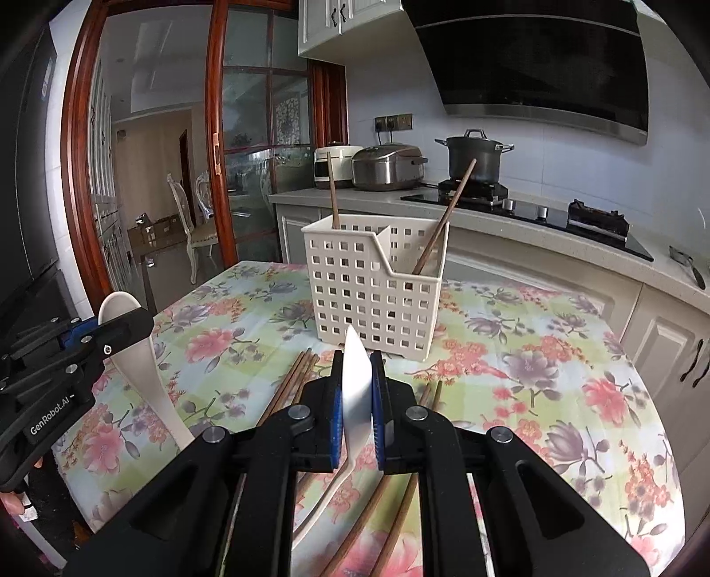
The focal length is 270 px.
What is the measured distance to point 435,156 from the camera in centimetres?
120.9

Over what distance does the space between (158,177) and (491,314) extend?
237.97 inches

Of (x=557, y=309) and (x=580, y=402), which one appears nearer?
(x=580, y=402)

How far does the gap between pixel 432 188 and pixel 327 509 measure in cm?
125.5

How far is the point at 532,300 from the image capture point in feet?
1.40

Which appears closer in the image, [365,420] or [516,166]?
[365,420]

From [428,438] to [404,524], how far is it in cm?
14.8

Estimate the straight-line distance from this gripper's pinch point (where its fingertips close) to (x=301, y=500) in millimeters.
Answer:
135

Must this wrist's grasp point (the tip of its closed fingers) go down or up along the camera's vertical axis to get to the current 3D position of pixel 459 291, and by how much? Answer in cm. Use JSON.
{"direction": "up", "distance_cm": 4.0}

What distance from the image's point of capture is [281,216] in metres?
1.32

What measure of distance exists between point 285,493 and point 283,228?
1390 millimetres

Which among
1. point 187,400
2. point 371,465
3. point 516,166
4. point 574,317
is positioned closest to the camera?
point 371,465

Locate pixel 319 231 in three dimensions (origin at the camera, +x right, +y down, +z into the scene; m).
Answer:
(-0.038, -0.063, 0.274)

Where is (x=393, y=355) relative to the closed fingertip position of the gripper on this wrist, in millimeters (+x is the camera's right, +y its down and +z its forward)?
(43, 38, 192)

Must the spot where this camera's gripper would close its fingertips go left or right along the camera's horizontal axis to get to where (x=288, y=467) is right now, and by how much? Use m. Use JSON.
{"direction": "left", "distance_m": 0.018}

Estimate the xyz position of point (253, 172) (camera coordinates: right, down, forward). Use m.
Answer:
(-0.580, -0.675, 1.353)

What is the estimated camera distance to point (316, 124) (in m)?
1.47

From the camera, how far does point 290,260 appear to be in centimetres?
139.7

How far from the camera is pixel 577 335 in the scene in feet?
1.05

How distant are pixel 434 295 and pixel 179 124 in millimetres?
6106

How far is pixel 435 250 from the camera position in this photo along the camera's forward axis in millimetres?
312

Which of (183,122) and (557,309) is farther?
(183,122)

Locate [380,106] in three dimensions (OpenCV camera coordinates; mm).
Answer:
(133, -1064, 1293)

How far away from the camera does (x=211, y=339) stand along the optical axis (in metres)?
0.36

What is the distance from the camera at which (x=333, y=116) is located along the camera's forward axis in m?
1.48

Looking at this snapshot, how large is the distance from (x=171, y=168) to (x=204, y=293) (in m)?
5.66

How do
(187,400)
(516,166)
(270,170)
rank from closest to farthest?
(187,400) < (516,166) < (270,170)
